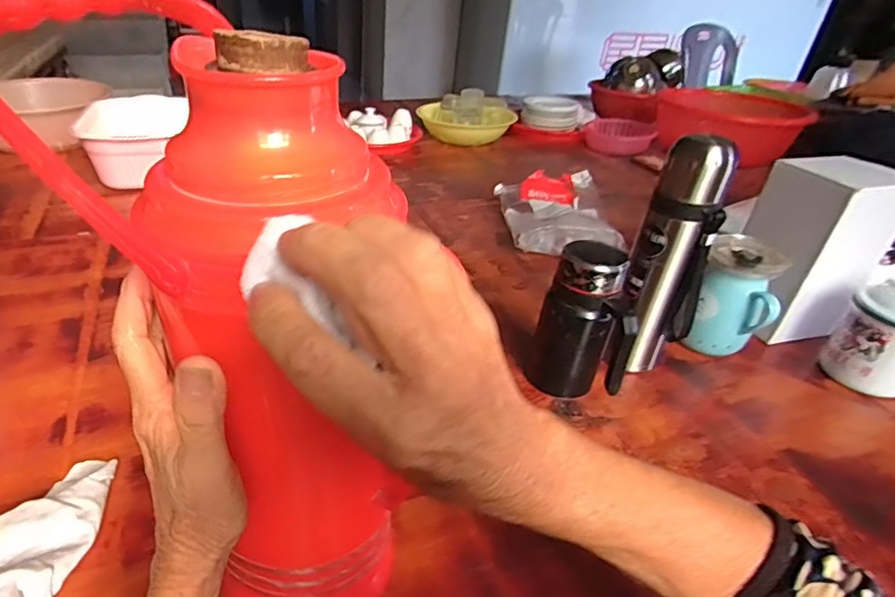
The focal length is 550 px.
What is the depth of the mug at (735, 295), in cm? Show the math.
Opposite edges: (750, 236), (714, 357)
True size ≈ 15.1 cm
Size in the image = √((750 - 714)² + (357 - 236)²) = 126 px
Distance = focal length × true size / size in the image = 550 × 15.1 / 126 = 65.9 cm
